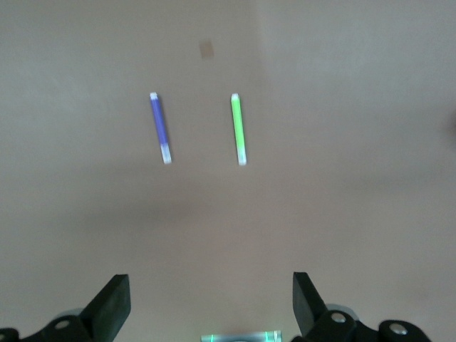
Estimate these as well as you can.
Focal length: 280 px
How far to the side of the end effector does the purple pen at pixel [161, 127] lie? Give it in cm.
13cm left.
Is the green pen at pixel [239, 128] beyond where the jaws end up after a 52cm advance along their pointing direction? True or false?
False.
What direction, left or right, puts the gripper in line with the green pen at pixel [239, 128]?
Right.
Does the hand have to go higher or lower in its camera image to point at the purple pen at pixel [161, 127]?
Up.
Estimate the vertical offset, in the tool frame, from the end-effector axis to the green pen at pixel [239, 128]. Give it in cm.
12cm up.
